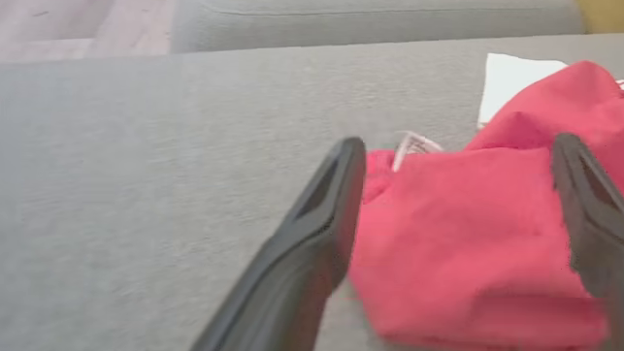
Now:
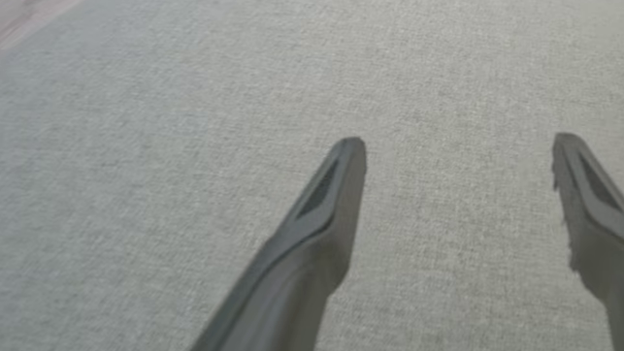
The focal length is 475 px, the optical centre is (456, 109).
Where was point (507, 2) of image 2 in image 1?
[205, 103]
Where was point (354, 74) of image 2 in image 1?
out of view
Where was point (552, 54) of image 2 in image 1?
[249, 160]
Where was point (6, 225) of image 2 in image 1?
out of view
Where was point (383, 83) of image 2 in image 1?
[21, 276]
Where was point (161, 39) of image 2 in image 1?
out of view
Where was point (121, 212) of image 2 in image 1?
out of view
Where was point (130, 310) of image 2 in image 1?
out of view
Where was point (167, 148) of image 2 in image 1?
out of view
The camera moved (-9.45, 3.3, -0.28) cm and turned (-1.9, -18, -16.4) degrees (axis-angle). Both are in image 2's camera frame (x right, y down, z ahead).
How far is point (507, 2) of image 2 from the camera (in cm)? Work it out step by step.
Same point in image 1: (205, 103)
Lens distortion: small
With the camera's turn undone = (205, 103) rotated by (1.9, 18, 16.4) degrees = (384, 45)
Shift in x = 384 − 507 = -123 px
Pixels from centre = 384 − 456 = -72 px
Depth = (focal length × move right − pixels from centre × move ahead) ÷ shift = (475 × (-9.45) − (-72) × (-0.28)) ÷ (-123) = (-4488.75 − 20.16) ÷ (-123) = -4508.91 ÷ (-123) = 36.7 cm
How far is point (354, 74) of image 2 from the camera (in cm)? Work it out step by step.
Same point in image 1: out of view, so can't triangulate
Depth by eye ≈ 26.1 cm
